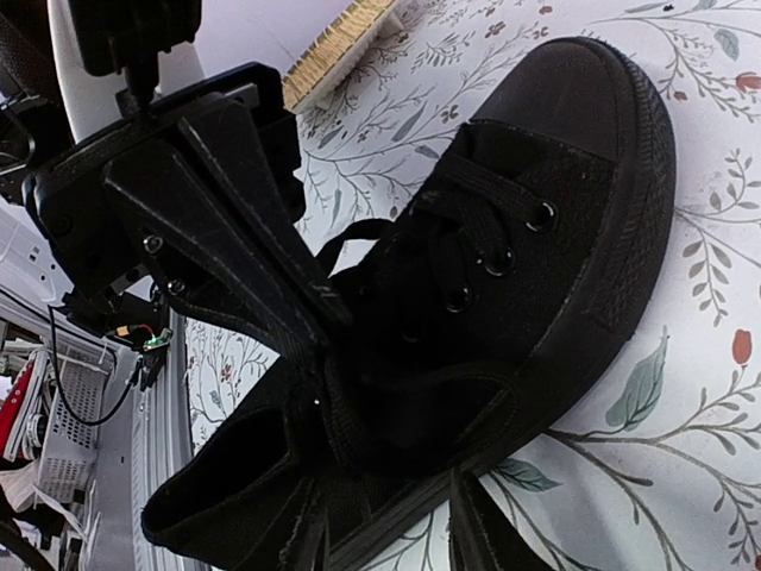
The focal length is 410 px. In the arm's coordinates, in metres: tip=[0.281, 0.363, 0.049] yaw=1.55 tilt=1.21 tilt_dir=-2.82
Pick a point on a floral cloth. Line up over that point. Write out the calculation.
Floral cloth: at (643, 481)
Where the gripper would land: (429, 494)
Error right in the picture ≈ 0.055 m
Error up in the picture ≈ -0.007 m (as if seen from straight overhead; perspective puts the point's pixel above the landing spot)
Picture right, in the arm's axes = (cos(yaw), sin(yaw)) = (cos(1.55), sin(1.55)) = (0.021, 1.000)
Picture up, in the arm's axes = (-sin(yaw), cos(yaw)) = (-1.000, 0.021)
Move = error right × picture right + error up × picture up = 0.055 × (0.021, 1.000) + (-0.007) × (-1.000, 0.021) = (0.008, 0.055) m
New position = tip + move = (0.281, 0.363) + (0.008, 0.055) = (0.289, 0.418) m
Length of the move = √(0.008² + 0.055²) = 0.056 m
Already lined up (within 0.02 m)? 0.056 ≥ 0.02, so no
